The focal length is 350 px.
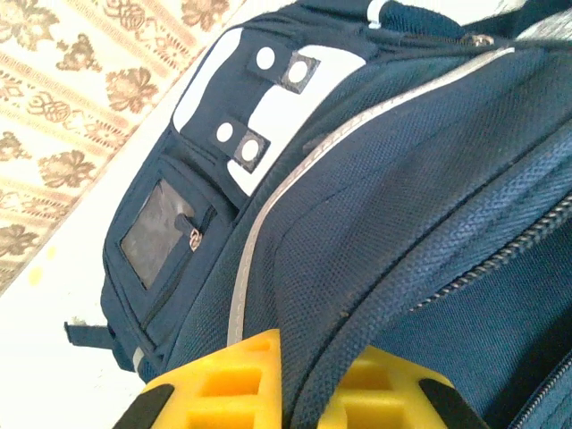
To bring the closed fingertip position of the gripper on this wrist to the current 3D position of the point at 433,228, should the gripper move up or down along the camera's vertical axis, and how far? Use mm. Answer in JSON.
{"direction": "up", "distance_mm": 32}

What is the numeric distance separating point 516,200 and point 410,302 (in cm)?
2.9

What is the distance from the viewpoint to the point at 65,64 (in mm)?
376

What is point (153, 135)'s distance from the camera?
437 millimetres

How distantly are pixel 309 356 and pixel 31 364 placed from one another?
0.534 metres

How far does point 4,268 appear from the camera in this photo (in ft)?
1.680

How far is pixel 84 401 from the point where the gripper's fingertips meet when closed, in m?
0.420

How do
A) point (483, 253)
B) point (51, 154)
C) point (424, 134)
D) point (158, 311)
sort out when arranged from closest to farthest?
1. point (483, 253)
2. point (424, 134)
3. point (158, 311)
4. point (51, 154)

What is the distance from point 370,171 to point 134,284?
257 millimetres

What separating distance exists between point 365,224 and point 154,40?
1.423 feet

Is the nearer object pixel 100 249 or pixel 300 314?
pixel 300 314

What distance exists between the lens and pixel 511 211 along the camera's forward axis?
2.65 inches

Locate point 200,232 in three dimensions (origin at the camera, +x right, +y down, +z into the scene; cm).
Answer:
(-6.4, 1.3, 25.2)

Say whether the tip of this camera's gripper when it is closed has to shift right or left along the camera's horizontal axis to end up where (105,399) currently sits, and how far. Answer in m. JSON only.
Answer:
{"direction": "left", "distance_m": 0.205}

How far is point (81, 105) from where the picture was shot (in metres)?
0.417

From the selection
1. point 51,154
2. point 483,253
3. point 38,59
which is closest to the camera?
point 483,253

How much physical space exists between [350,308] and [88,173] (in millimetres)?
521

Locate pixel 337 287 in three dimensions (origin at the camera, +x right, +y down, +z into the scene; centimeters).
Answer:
(1.0, 1.4, 7.0)

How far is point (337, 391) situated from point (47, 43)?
440 mm

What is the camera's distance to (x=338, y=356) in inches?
2.32

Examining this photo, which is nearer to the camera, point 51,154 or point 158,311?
point 158,311

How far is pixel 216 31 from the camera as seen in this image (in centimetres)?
45.0

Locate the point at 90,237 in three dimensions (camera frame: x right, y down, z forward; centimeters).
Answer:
(-25.7, 2.9, 44.7)

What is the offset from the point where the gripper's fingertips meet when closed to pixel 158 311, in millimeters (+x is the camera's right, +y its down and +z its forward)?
(-100, 38, 168)

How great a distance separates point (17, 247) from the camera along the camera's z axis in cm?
50.2

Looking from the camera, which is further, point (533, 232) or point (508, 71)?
point (508, 71)

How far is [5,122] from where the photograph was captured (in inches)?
15.00
